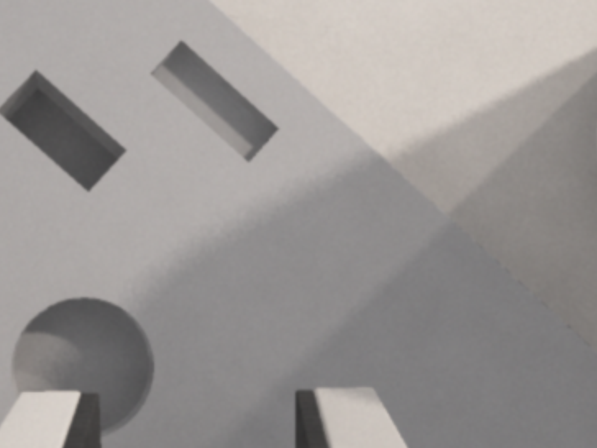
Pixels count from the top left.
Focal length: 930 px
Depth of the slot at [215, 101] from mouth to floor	4 mm
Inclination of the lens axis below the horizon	75°
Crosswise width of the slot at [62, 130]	9 mm
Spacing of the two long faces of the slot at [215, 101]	7 mm
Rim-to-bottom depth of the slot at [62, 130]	11 mm
